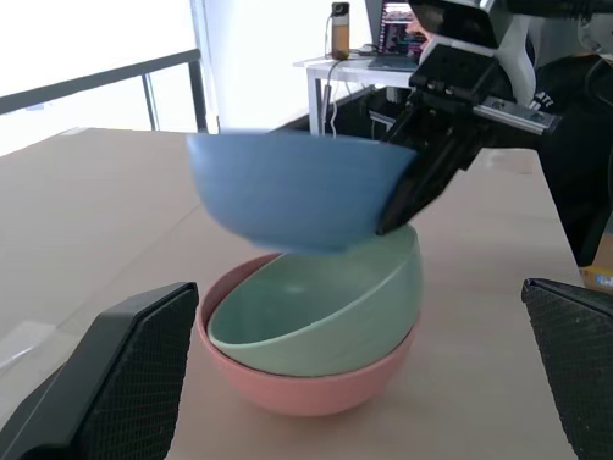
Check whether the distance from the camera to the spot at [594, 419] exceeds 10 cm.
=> no
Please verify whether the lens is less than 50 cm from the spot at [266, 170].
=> yes
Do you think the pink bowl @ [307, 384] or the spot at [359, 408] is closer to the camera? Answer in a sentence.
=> That's the pink bowl @ [307, 384].
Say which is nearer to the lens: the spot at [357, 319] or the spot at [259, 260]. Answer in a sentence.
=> The nearer one is the spot at [357, 319].
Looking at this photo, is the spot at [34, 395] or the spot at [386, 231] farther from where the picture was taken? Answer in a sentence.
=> I think the spot at [386, 231].
